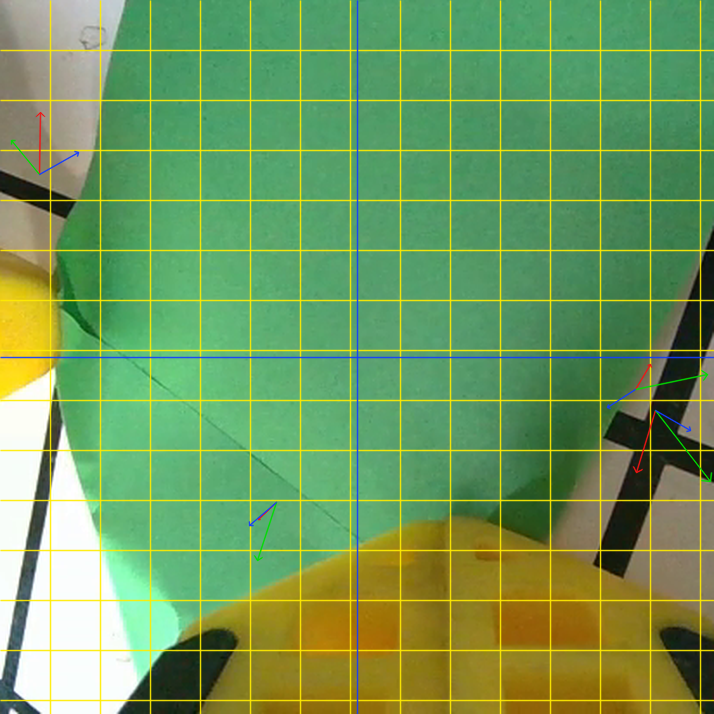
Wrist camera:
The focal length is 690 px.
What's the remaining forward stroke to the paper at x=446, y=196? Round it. 2 cm
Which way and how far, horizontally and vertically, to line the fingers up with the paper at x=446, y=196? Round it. Right by 0 cm; up by 4 cm
